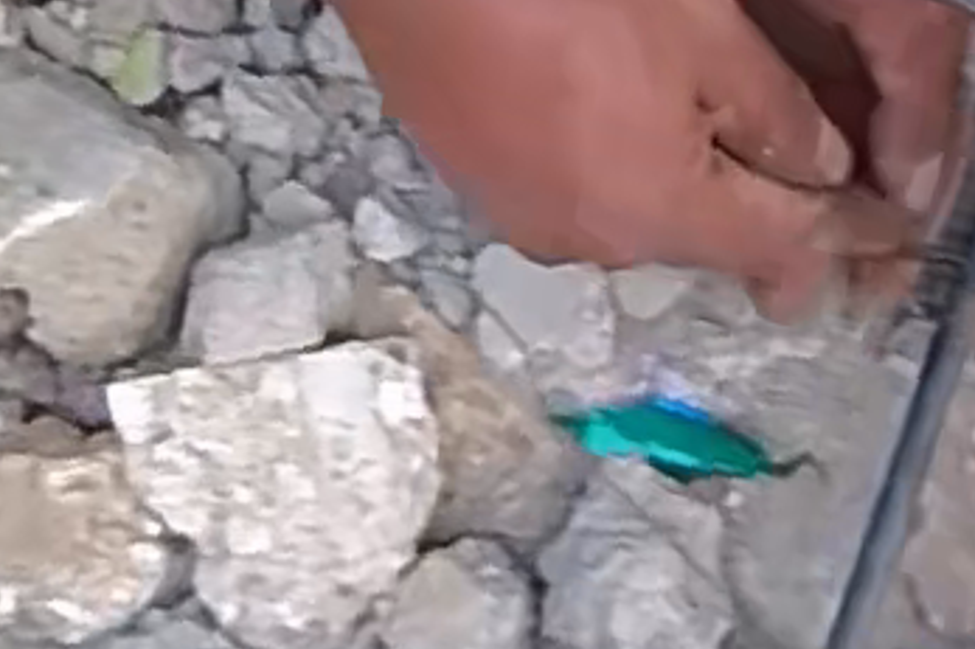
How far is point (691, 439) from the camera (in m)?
0.431
